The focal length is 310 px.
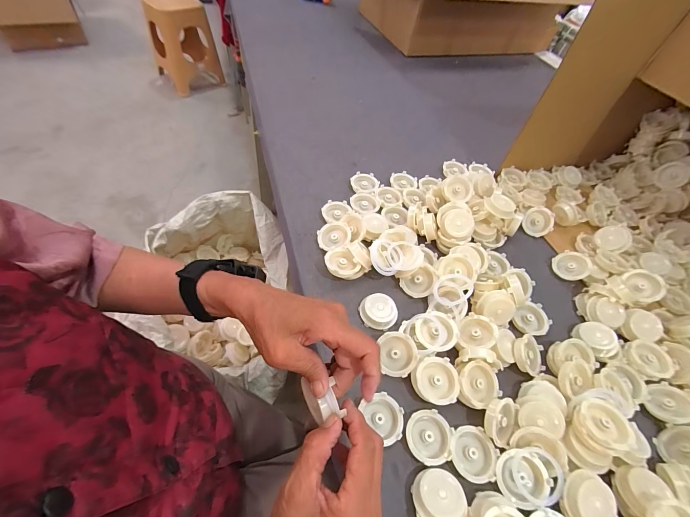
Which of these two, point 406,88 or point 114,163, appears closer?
point 406,88

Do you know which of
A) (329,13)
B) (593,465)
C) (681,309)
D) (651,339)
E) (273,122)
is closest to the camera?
(593,465)

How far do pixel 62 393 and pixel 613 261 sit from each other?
76.0 cm

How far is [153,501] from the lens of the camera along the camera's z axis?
23.2cm

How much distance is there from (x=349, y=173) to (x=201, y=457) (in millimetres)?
558

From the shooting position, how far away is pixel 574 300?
547 mm

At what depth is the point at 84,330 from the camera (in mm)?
225

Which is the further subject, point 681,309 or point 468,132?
point 468,132

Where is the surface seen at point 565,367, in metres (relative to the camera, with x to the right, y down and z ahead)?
(0.302, 0.149, 0.422)

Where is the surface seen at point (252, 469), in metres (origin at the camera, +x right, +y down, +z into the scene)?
(-0.139, 0.318, 0.466)

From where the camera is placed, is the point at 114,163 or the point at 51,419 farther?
the point at 114,163

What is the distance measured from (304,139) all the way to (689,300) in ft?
2.716

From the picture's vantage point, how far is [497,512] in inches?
12.62

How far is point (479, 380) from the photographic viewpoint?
16.31 inches

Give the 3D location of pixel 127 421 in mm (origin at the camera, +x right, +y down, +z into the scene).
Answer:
(-159, 119, 225)

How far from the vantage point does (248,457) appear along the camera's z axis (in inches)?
18.93

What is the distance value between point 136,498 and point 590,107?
935 millimetres

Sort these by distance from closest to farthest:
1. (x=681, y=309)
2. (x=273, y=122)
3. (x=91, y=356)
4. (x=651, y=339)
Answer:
(x=91, y=356), (x=651, y=339), (x=681, y=309), (x=273, y=122)

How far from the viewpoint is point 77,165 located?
154.1cm

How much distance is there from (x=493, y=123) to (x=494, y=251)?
536mm

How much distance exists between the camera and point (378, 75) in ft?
3.220

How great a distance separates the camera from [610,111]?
2.215 feet

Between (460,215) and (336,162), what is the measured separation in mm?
302
